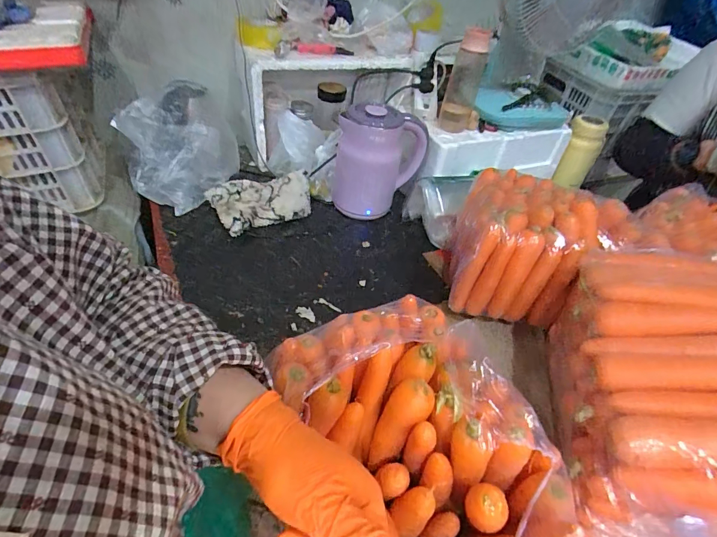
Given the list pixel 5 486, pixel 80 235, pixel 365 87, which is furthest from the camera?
pixel 365 87

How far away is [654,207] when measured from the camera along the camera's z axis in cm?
80.0

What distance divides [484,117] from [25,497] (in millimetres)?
1024

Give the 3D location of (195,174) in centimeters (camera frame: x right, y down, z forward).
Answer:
(-36.5, -20.9, 86.3)

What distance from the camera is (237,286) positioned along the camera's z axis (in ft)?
2.478

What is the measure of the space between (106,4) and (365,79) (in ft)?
2.028

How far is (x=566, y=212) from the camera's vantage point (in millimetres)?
636

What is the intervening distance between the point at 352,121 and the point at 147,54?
542mm

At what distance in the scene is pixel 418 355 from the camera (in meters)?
0.412

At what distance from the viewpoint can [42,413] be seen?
16.7 cm

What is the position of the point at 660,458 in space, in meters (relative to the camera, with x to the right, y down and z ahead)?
(0.272, 0.171, 0.347)

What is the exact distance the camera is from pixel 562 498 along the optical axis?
0.333m

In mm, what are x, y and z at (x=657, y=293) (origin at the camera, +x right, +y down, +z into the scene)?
(358, 30, 462)

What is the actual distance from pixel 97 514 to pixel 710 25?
7.209 ft

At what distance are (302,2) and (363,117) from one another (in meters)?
0.428

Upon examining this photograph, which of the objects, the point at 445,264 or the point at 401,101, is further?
the point at 401,101

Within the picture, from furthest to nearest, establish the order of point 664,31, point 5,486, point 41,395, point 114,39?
point 664,31
point 114,39
point 41,395
point 5,486

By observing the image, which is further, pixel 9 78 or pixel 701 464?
pixel 9 78

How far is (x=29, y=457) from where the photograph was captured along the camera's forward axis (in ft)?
0.516

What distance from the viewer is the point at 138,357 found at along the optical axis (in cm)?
27.7

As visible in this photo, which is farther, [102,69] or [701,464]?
[102,69]

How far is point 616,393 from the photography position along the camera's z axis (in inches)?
15.56

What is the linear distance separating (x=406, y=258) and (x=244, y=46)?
64.7cm
